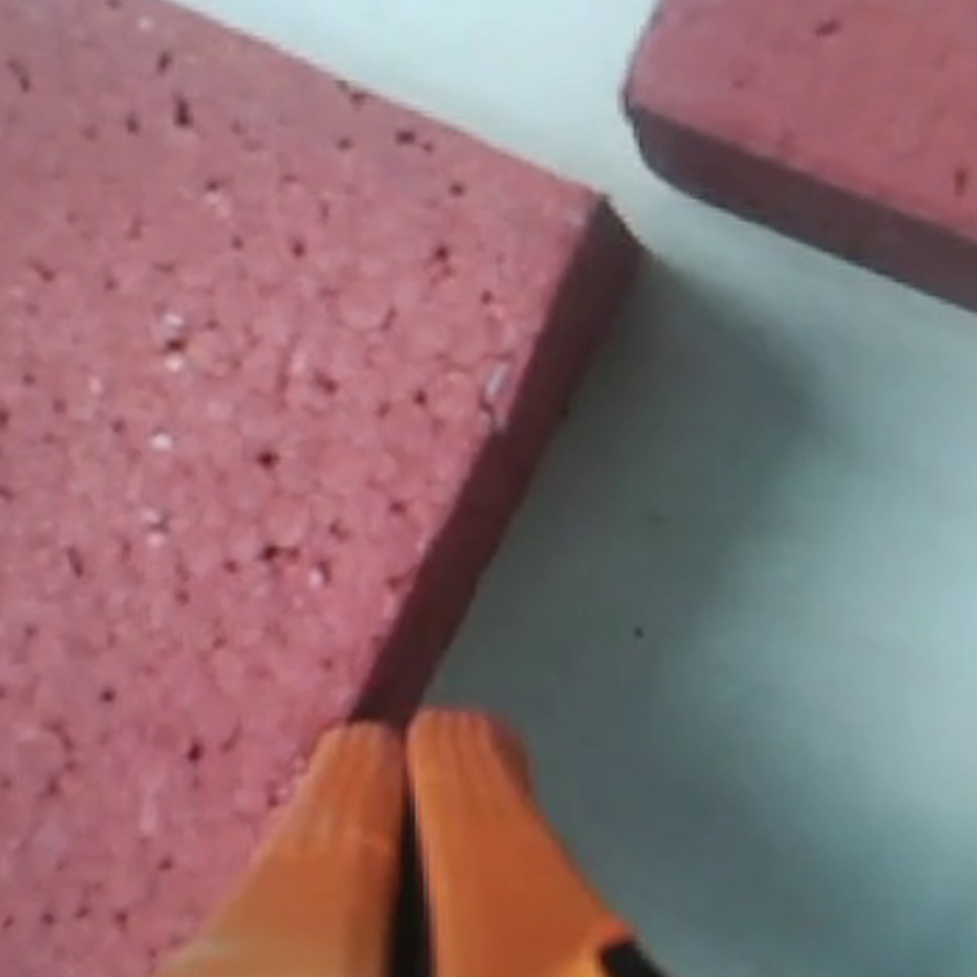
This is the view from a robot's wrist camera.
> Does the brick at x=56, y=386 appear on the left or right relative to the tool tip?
left
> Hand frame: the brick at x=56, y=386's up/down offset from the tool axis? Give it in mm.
up by 35
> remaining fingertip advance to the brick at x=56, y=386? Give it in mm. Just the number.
15
